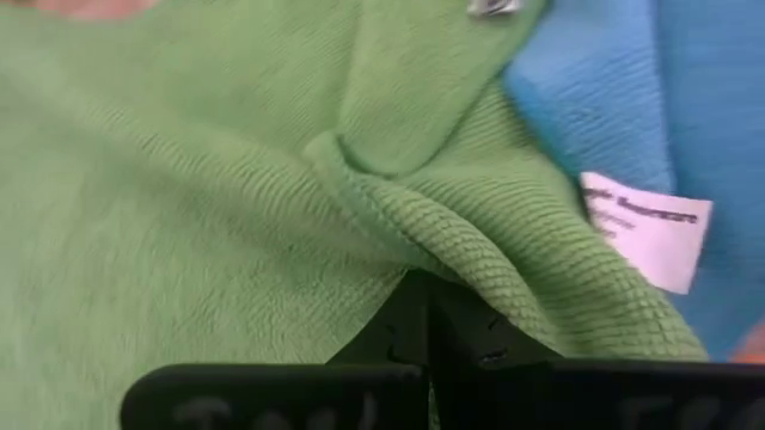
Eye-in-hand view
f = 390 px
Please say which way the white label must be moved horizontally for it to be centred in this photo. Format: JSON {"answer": "left"}
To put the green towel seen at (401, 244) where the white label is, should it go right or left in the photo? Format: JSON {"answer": "right"}
